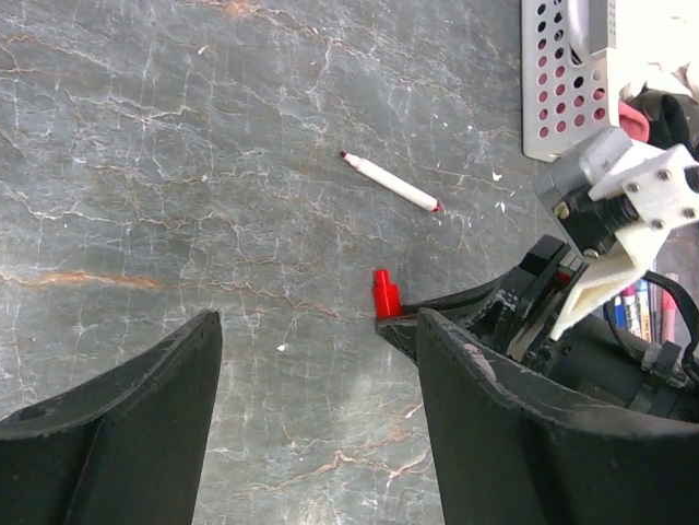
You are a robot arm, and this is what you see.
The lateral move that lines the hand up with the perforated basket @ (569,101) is 19.0 centimeters to the right.
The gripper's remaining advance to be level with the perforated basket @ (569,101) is 24.0 centimeters.
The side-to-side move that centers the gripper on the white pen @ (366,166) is 3.1 centimeters to the right.
